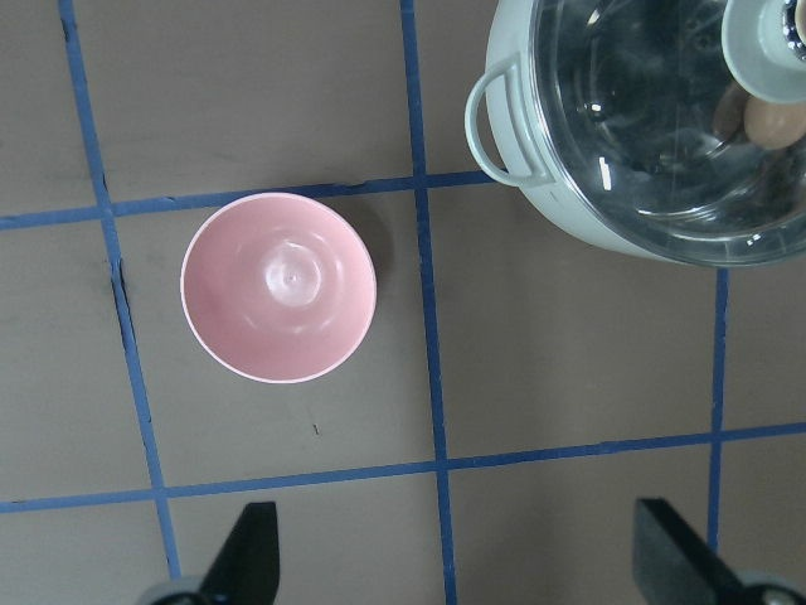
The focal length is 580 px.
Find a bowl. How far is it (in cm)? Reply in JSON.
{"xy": [278, 286], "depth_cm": 44.8}
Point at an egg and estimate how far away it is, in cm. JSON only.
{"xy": [773, 126], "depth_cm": 37.8}
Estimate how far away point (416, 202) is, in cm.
44.9
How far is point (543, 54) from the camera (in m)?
0.310
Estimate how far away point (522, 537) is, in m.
0.515
